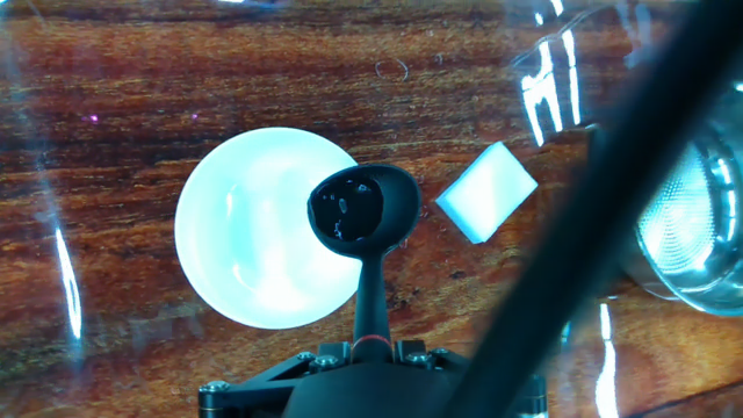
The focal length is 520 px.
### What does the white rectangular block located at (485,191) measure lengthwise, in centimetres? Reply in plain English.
End to end, the white rectangular block located at (485,191) spans about 10.7 centimetres.

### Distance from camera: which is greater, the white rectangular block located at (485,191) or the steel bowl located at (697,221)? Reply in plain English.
Checking the white rectangular block located at (485,191) against the steel bowl located at (697,221), the farther from the camera turns out to be the steel bowl.

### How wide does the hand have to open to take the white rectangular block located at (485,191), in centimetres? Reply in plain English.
Width-wise, the white rectangular block located at (485,191) comes in at 7.4 centimetres.

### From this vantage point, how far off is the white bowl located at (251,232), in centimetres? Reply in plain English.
The distance from the camera to the white bowl located at (251,232) is 53.9 centimetres.

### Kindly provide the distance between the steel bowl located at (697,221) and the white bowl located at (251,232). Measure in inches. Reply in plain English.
The straight-line distance between the steel bowl located at (697,221) and the white bowl located at (251,232) is 23.0 inches.

